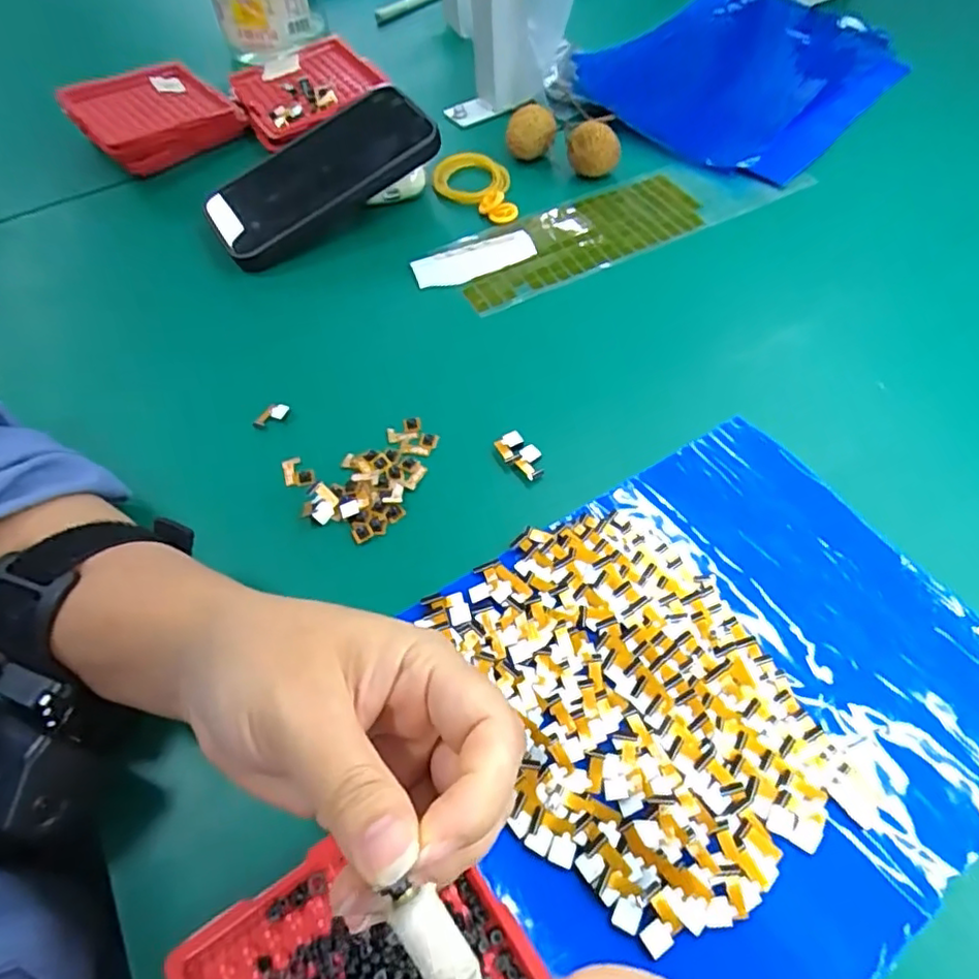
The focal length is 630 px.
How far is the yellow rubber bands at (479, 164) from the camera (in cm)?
46.1
